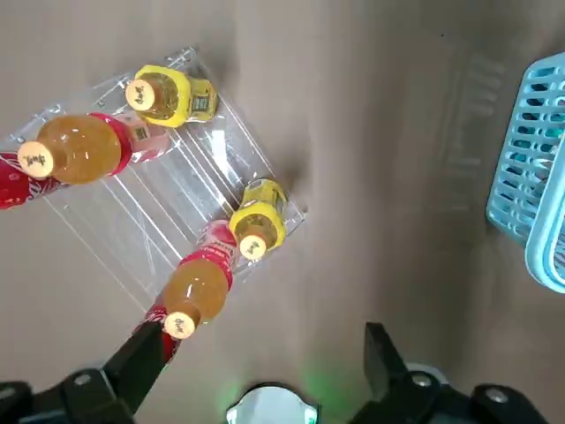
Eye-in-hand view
Input: Could you check if point [131, 298] is closer to the camera than 37 centimetres?
Output: nope
Input: Tell me the distance from the viewpoint to the bottle tray near [181, 222]. Reply in plain English.
Output: It's 59.3 centimetres away.
Input: I'm checking: point [184, 86] further than 90 centimetres from the camera?
Output: nope
